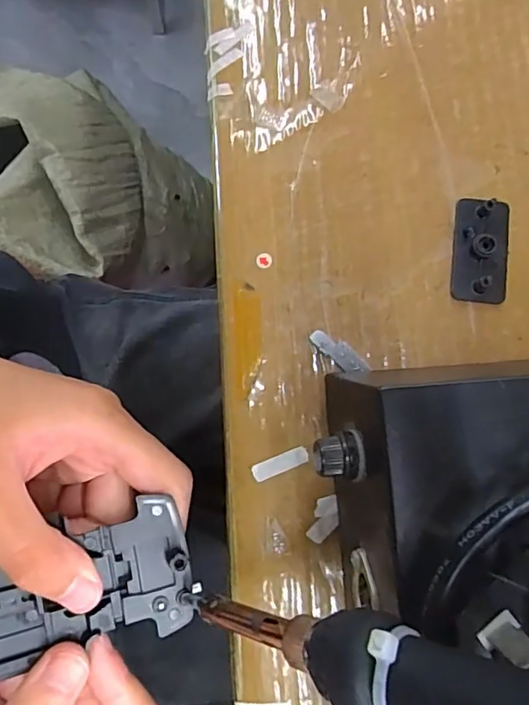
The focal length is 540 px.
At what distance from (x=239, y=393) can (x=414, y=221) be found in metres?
0.096

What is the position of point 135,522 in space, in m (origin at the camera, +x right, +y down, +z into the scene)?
(-0.044, 0.058, 0.182)

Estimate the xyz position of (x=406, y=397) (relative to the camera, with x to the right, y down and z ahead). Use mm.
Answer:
(38, 12, 145)

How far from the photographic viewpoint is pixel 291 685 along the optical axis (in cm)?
18.0

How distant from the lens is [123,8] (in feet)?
3.544

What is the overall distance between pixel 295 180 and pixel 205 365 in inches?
8.60

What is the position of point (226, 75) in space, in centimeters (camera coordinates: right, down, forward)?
(-1.6, -11.4, 22.1)

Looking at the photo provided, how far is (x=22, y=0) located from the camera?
109.3cm

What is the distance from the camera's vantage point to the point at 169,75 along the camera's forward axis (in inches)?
43.70

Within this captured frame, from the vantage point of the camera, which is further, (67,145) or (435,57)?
(67,145)

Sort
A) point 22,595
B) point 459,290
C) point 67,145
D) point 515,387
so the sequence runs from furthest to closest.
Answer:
point 67,145 > point 459,290 > point 22,595 > point 515,387

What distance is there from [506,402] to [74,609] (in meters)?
0.143

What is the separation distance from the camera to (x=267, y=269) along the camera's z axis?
20.7 centimetres

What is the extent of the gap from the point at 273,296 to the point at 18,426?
0.326 ft

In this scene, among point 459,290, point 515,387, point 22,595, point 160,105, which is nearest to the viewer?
point 515,387

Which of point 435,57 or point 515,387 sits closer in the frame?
point 515,387

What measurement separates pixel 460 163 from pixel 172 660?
1.221 feet

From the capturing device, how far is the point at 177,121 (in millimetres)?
1119

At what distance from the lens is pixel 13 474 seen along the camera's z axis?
16.4 cm

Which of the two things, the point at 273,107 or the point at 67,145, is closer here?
the point at 273,107

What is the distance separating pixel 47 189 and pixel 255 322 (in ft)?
1.966

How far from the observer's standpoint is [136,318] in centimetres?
41.3

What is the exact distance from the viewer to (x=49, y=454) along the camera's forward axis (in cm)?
17.4
